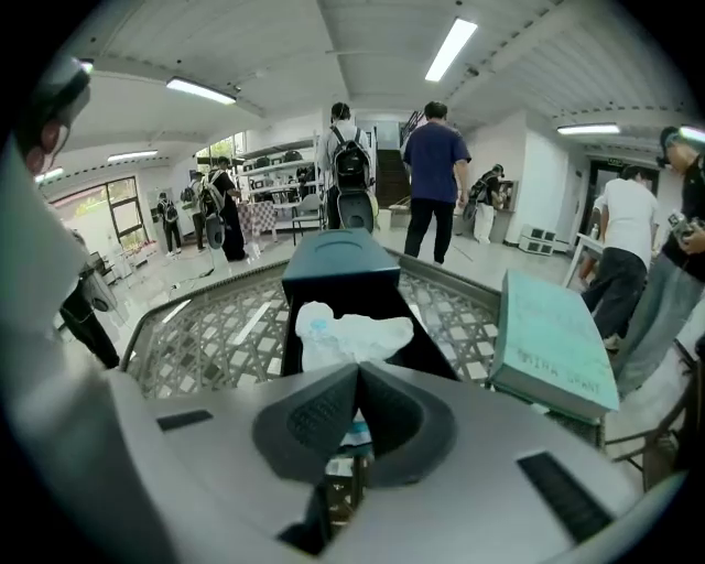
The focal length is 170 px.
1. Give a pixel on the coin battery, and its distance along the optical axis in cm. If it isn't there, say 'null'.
null
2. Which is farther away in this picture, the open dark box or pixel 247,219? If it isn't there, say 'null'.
pixel 247,219
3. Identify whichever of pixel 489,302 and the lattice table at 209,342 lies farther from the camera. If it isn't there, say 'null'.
pixel 489,302
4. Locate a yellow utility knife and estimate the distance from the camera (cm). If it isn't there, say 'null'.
null
